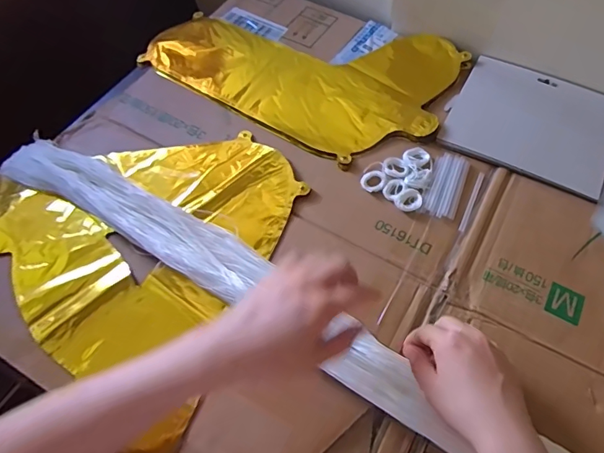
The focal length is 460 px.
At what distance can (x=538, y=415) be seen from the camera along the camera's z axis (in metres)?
0.399

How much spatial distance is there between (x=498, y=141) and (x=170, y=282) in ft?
1.307

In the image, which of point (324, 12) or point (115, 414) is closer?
point (115, 414)

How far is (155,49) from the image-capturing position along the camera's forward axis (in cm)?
66.8

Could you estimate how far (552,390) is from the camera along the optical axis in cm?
40.1

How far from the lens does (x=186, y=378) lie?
34.3cm

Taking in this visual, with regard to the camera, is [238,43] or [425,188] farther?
[238,43]

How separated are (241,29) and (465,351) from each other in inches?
21.19

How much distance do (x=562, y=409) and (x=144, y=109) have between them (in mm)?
573

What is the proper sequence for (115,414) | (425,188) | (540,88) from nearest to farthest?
1. (115,414)
2. (425,188)
3. (540,88)

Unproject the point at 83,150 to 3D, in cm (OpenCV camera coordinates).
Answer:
(-25.5, -9.4, 59.1)

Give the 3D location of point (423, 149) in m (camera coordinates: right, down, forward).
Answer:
(0.144, -0.092, 0.524)

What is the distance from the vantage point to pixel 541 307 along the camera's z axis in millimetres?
432

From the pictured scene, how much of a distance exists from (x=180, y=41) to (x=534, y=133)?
0.508m

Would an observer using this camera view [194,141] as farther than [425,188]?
Yes

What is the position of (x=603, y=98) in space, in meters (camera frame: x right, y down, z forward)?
(0.391, -0.166, 0.534)

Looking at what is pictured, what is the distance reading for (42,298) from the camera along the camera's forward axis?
20.13 inches

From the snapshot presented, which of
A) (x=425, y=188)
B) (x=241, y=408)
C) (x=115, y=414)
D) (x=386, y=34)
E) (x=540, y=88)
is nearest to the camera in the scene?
(x=115, y=414)

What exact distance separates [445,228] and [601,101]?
286mm

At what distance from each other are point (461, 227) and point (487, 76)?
0.760 feet

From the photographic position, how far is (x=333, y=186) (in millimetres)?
518

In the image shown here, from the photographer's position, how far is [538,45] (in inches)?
24.16

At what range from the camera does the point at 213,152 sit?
56.2cm
